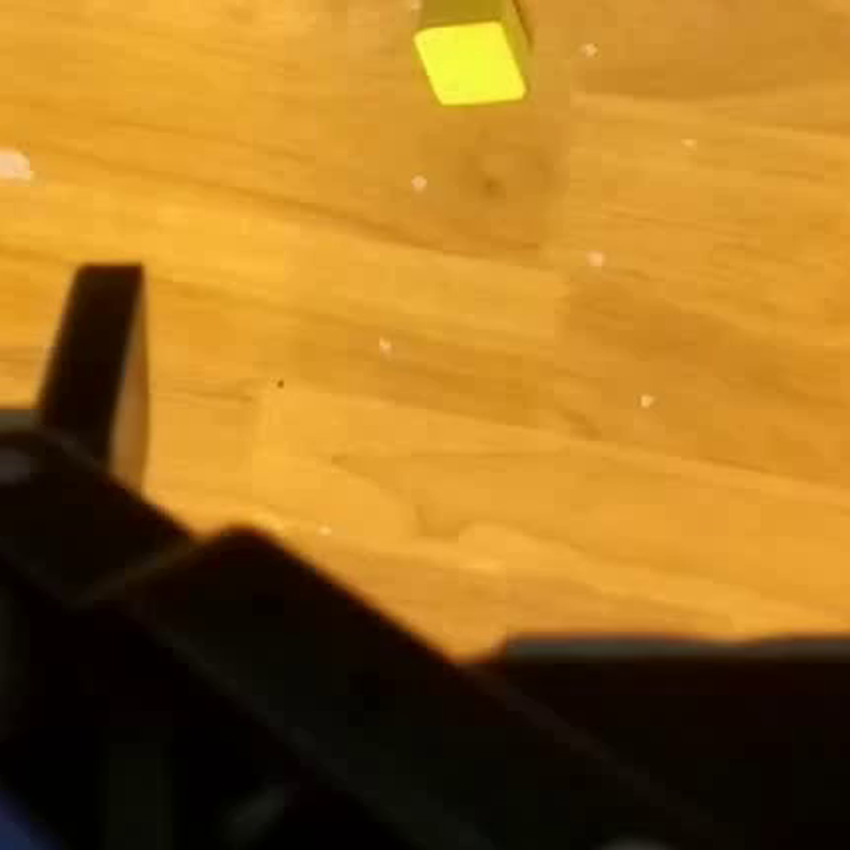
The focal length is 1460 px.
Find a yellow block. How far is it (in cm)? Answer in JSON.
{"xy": [473, 46], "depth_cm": 47.5}
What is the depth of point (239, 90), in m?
0.533
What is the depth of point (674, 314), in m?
0.550
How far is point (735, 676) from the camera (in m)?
0.094
